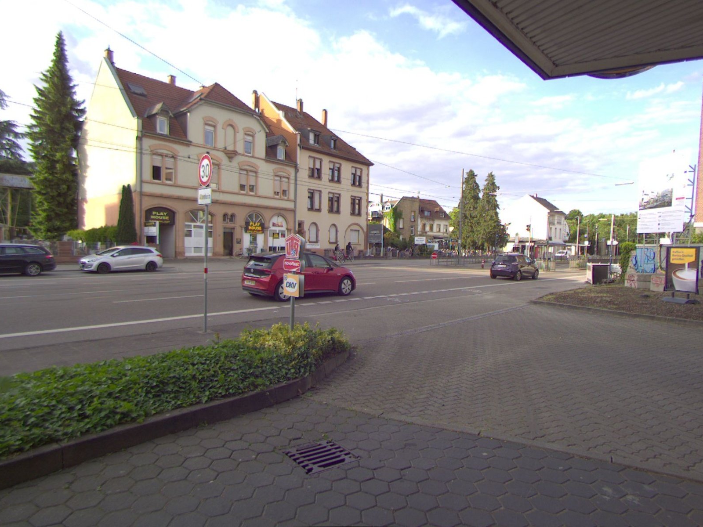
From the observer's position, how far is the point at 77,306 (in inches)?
433

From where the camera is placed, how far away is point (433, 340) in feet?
26.5

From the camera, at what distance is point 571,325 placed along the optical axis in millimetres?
9359

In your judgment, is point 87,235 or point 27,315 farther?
point 87,235

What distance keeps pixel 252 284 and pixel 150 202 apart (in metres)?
24.6

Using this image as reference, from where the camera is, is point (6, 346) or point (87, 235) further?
point (87, 235)

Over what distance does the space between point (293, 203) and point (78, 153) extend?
1992 cm

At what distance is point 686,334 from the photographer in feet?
26.4

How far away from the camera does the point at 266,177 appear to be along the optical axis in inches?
1646

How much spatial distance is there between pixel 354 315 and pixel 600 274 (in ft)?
59.1

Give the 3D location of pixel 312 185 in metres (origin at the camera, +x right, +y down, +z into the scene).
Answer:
(-4.20, -8.13, 46.66)

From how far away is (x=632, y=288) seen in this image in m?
16.2

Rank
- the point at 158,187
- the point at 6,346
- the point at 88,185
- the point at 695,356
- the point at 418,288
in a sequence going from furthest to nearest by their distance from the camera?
the point at 88,185, the point at 158,187, the point at 418,288, the point at 6,346, the point at 695,356

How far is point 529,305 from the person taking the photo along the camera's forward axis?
42.3 ft

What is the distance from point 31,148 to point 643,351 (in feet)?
152

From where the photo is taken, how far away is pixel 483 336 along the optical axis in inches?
329

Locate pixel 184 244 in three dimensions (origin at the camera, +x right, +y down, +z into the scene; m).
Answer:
(-13.95, -1.49, 36.09)

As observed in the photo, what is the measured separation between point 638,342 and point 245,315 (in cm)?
824

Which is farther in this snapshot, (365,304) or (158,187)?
(158,187)

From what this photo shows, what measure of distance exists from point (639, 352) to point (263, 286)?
380 inches

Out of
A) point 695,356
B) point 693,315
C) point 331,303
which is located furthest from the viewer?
point 331,303

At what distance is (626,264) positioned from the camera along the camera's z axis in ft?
72.6

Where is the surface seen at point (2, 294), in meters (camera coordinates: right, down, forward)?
(-10.11, 0.85, 12.47)
